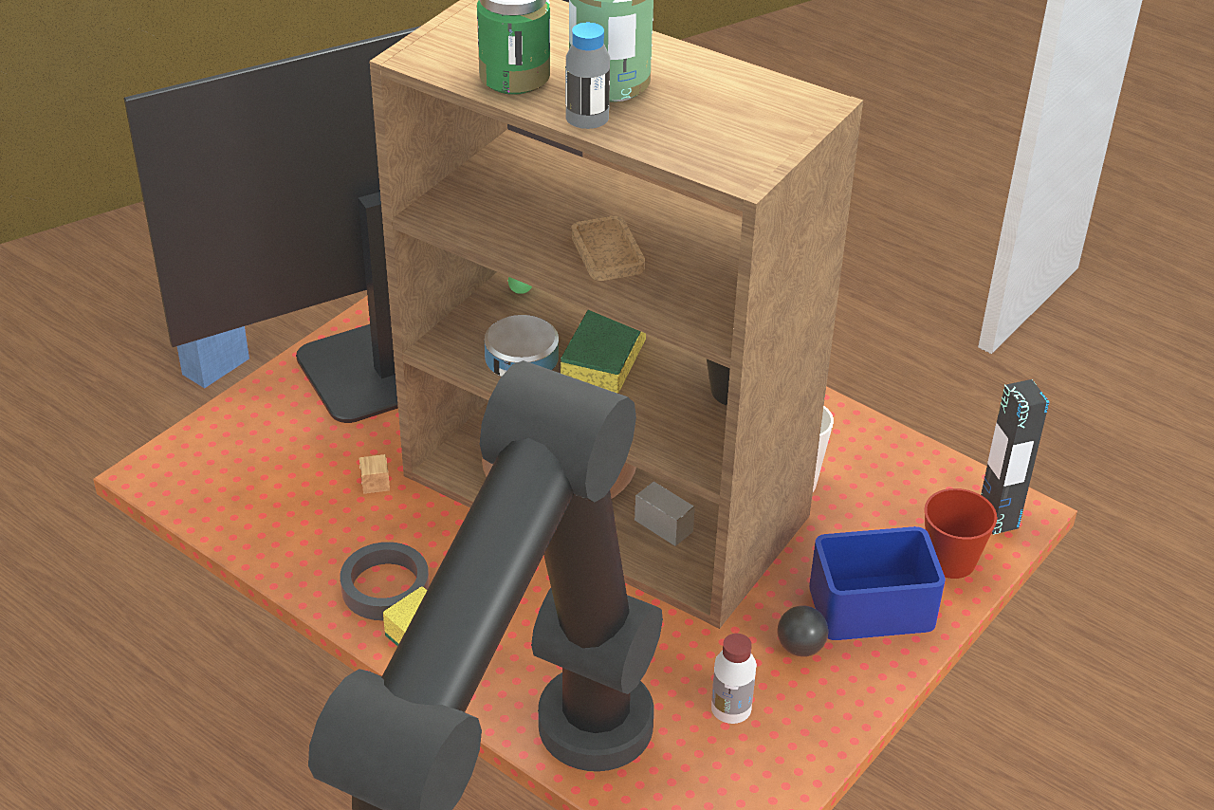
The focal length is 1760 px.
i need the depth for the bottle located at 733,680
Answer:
185 centimetres
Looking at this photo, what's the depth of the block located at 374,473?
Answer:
214 centimetres
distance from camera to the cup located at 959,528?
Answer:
209 centimetres
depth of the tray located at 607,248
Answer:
188 centimetres
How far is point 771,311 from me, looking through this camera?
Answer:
176 centimetres
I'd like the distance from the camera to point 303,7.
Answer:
404 centimetres
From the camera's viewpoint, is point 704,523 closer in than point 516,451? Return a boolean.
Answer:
False
